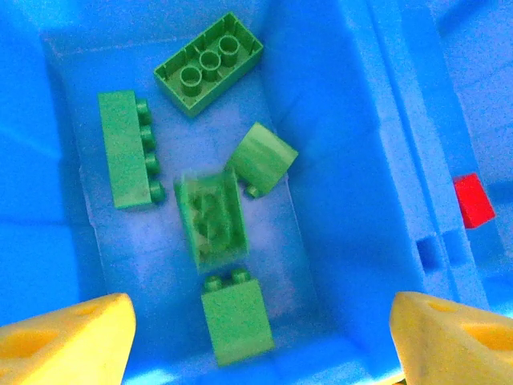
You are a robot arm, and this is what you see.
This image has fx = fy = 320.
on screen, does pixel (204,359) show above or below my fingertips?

Pixel (204,359) appears below the fingertips in the picture.

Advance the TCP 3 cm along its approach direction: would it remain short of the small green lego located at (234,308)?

yes

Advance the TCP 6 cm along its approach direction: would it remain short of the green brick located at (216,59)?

yes

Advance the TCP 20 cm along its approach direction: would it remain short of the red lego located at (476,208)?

no

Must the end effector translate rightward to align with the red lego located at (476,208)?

yes

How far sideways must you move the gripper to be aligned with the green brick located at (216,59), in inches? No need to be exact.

It comes to 1 in to the left.

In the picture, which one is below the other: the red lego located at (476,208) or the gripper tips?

The gripper tips appear below the red lego located at (476,208) in the picture.

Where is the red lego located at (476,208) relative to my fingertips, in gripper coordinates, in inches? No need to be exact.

The gripper should go 6 in to the right, 1 in down and 5 in forward.

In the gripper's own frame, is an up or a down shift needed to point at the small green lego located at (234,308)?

The gripper should go down.

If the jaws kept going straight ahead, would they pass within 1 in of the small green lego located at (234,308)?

no

